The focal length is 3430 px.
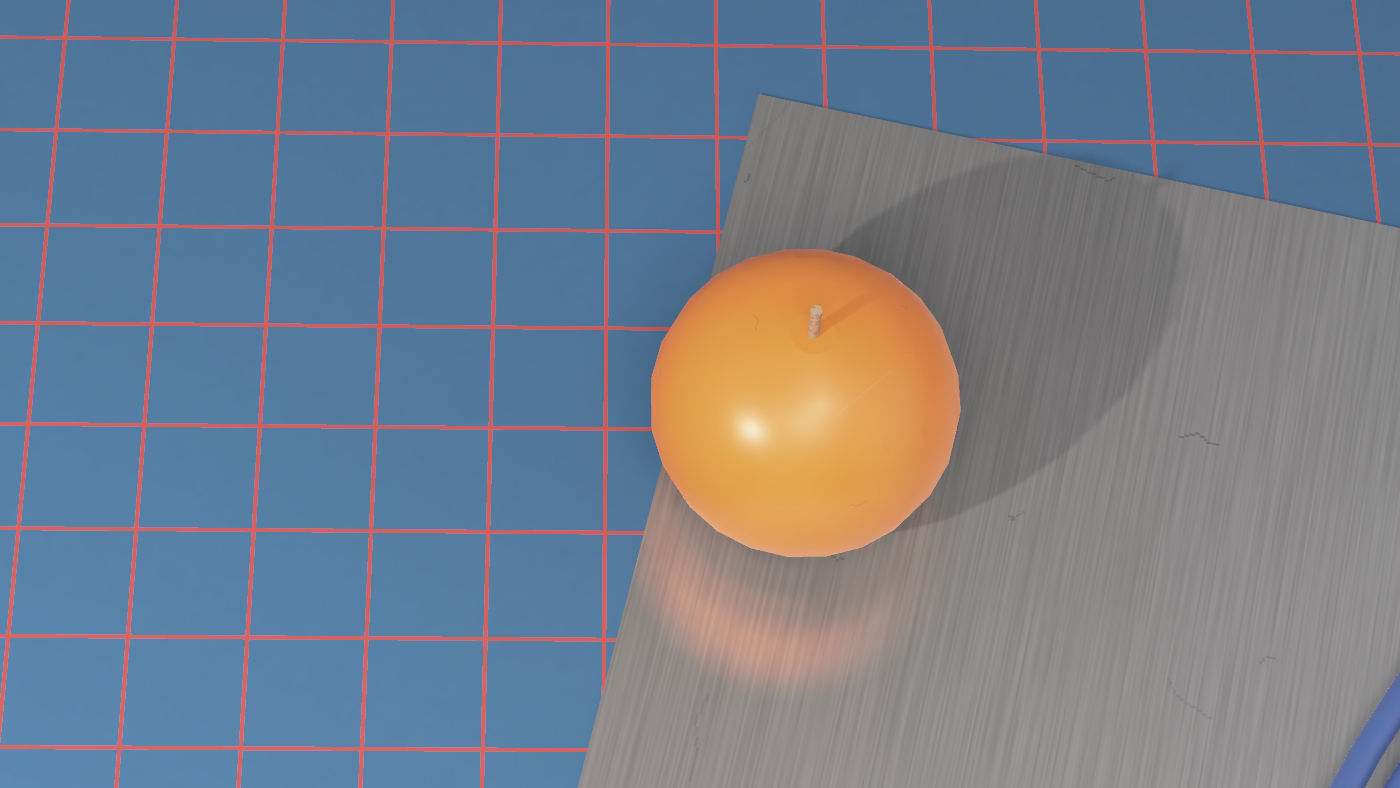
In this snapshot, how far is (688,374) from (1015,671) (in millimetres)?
100

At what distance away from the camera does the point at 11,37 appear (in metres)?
0.821

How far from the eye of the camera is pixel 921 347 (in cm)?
72.7

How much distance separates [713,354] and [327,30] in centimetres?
16.0

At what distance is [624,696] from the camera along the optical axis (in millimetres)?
746

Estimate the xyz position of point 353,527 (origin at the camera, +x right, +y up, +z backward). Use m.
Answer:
(-0.077, -0.030, -0.764)

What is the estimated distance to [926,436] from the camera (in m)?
0.725

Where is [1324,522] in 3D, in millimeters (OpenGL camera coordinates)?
(140, -29, -771)

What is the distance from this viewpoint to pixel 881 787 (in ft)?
2.421

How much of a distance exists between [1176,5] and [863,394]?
17.4 centimetres

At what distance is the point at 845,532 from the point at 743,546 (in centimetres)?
4.1

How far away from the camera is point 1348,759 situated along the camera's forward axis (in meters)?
0.738

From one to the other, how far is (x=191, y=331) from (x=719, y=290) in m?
0.132

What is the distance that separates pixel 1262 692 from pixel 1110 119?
0.493 feet

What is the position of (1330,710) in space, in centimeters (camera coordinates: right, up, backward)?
(13.8, -6.9, -75.0)

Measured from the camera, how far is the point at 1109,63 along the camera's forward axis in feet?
2.715

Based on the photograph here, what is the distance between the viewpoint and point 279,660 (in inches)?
29.46

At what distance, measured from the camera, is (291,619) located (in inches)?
29.64
